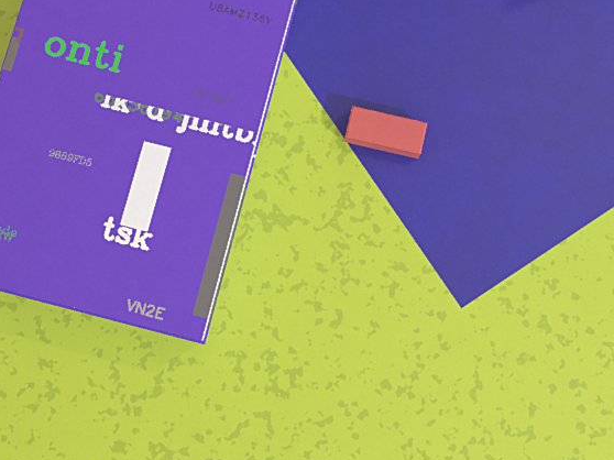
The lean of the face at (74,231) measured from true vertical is 90 degrees.
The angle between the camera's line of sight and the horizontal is 79 degrees.
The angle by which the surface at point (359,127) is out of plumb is 90 degrees.
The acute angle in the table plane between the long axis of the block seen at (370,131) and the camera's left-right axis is 13 degrees.
